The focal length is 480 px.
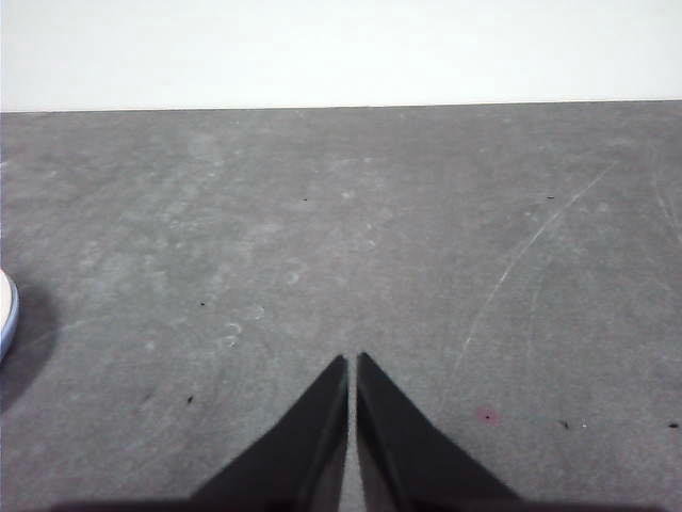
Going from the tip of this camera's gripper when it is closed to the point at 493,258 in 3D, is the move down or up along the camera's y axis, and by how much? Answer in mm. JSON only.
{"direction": "up", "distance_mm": 27}

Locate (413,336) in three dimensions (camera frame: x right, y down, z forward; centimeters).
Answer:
(4.0, 5.1, 29.8)

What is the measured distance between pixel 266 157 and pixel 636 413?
434 mm

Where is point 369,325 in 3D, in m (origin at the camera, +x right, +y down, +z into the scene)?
(0.013, 0.046, 0.308)

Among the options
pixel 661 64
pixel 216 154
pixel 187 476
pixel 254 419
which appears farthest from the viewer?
pixel 661 64

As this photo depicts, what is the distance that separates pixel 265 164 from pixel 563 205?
1.007 feet

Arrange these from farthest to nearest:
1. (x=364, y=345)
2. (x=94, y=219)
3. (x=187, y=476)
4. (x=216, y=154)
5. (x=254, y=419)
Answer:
(x=216, y=154)
(x=94, y=219)
(x=364, y=345)
(x=254, y=419)
(x=187, y=476)

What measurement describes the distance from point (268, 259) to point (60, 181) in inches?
11.46

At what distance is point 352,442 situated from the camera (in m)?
0.24

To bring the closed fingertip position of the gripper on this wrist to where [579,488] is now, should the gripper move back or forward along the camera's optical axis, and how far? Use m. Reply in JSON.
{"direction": "forward", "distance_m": 0.092}

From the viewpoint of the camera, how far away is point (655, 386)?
26.1cm

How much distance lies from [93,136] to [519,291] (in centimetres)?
56.7

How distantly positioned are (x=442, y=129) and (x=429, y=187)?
16.6 centimetres

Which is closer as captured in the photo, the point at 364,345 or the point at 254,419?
the point at 254,419

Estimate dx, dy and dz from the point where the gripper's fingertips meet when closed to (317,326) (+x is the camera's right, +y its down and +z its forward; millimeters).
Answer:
(-22, 17, 185)

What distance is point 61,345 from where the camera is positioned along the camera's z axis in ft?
0.99

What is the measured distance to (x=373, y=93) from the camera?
2.242 feet

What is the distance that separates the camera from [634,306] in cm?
31.6

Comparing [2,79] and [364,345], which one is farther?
[2,79]

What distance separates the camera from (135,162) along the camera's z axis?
54.9 cm

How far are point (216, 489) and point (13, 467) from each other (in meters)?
0.23

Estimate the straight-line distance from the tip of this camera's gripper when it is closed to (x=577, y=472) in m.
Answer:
0.16

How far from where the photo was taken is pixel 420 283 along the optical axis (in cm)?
34.4

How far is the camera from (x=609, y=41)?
0.63m

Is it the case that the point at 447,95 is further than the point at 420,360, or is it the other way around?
the point at 447,95

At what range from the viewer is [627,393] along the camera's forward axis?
0.26 m

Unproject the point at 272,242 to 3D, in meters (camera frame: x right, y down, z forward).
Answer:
(-0.064, -0.010, 0.396)
